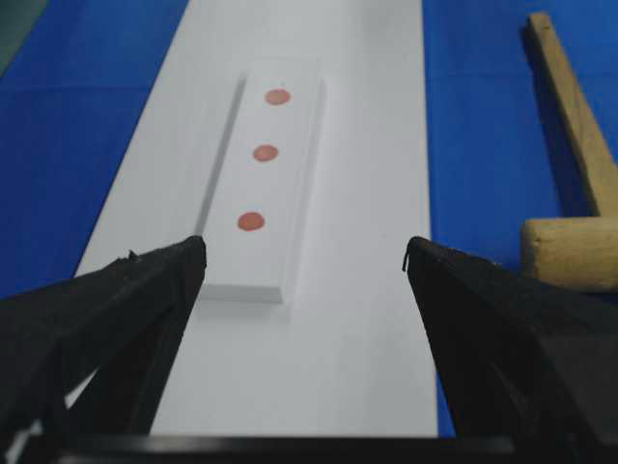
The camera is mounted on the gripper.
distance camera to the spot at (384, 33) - 0.526 meters
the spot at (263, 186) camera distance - 0.398 meters
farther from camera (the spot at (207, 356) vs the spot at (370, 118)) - The spot at (370, 118)
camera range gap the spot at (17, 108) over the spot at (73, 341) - 0.420 meters
